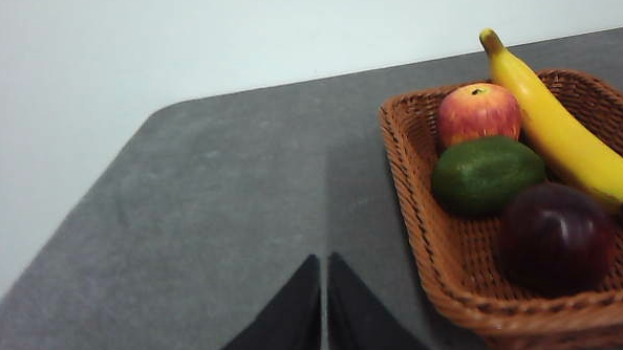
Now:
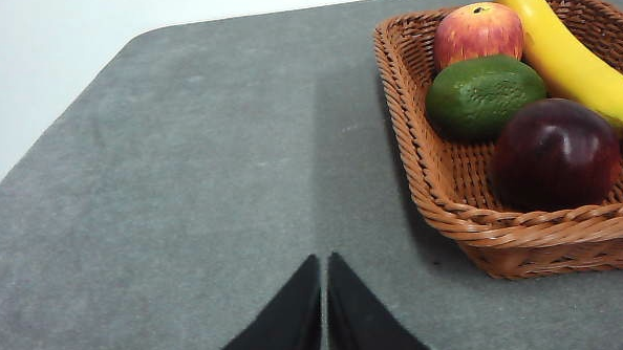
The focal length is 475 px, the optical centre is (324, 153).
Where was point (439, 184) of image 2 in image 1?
[447, 269]
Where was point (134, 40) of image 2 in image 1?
[154, 116]
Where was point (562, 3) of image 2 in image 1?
[556, 79]
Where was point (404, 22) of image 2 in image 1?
[407, 100]
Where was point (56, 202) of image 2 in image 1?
[83, 284]
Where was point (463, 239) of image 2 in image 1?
[470, 327]
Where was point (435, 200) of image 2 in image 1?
[443, 288]
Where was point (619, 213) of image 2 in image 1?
[615, 300]
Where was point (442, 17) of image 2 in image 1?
[443, 95]
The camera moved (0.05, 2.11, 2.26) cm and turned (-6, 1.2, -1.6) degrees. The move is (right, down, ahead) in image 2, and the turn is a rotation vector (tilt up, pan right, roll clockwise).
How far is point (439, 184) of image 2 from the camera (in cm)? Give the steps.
Same point in image 1: (447, 269)
Lens distortion: small
Without the rotation = (447, 269) rotated by (6, -1.2, 1.6) degrees = (432, 220)
Parallax in y = 220 - 184 = 36 px
Pixels from centre = 220 - 153 = 67 px
Depth = (focal length * move down - pixels from centre * move ahead) / parallax = (475 * 2.11 - 67 * 2.26) / 36 = (1002.25 - 151.42) / 36 = 850.83 / 36 = 23.6 cm
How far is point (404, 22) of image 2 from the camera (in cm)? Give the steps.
Same point in image 1: (407, 100)
Lens distortion: small
Without the rotation = (407, 100) rotated by (6, -1.2, 1.6) degrees = (400, 51)
Parallax in y = 51 - 22 = 29 px
Pixels from centre = 51 - 153 = -102 px
Depth = (focal length * move down - pixels from centre * move ahead) / parallax = (475 * 2.11 - (-102) * 2.26) / 29 = (1002.25 - (-230.52)) / 29 = 1232.77 / 29 = 42.5 cm
